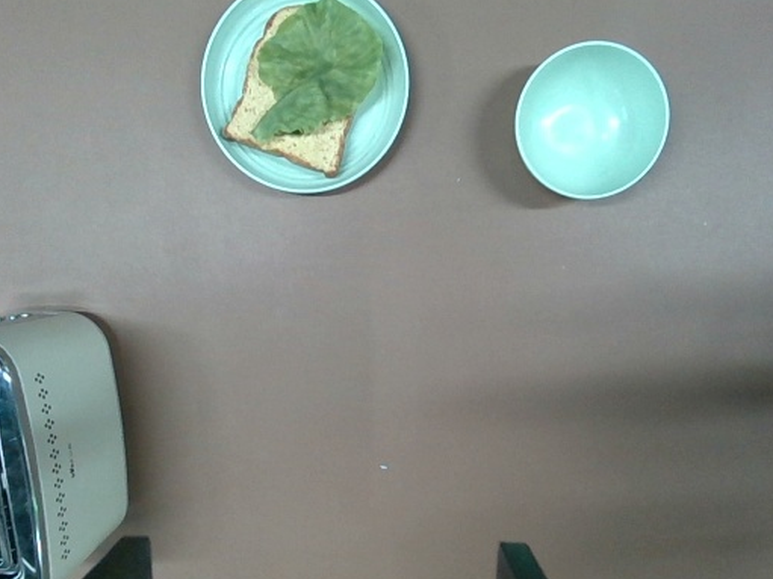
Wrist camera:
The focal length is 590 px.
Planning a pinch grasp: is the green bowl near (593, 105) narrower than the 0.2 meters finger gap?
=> Yep
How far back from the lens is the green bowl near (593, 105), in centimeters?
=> 55.3
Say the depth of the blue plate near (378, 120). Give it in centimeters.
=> 56.9
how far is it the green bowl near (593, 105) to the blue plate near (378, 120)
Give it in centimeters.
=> 20.4
